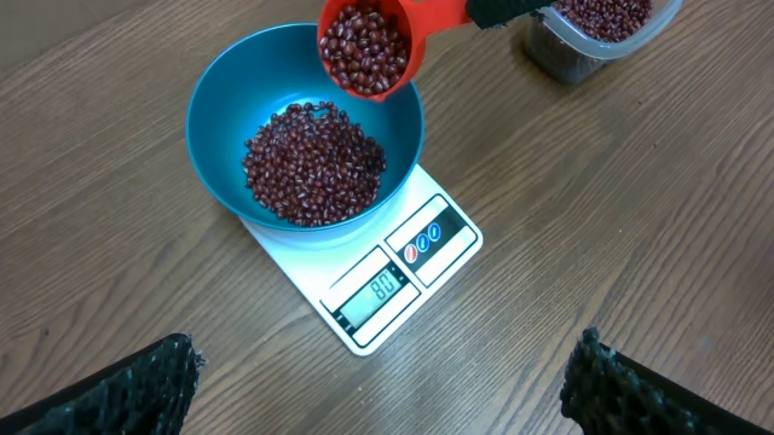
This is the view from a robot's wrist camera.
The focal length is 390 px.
Horizontally speaking, is the display right of the tool tip? Write 1 for yes and 0 for no.
Answer:
0
How far must the arm move sideways so the gripper is aligned with the round blue bowl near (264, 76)? Use inches.
Answer:
Left by 4 inches
on the wrist cam picture how far up or down is the orange scoop from where the fingers aim
Use inches.
Answer:
Up by 3 inches
How far ahead of the fingertips, along the gripper's axis, is the orange scoop? Use inches.
Answer:
6 inches
does the gripper need to shift right to line up with the white scale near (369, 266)
Write 1 for yes and 0 for no.
Answer:
0
Ignoring left-right and up-down, how far ahead of the fingers along the tool axis is the white scale? Use inches.
Answer:
8 inches
Tool tip moves 20 inches along its heading. Still short of the display afterwards? Write 1 for yes and 0 for no.
Answer:
0
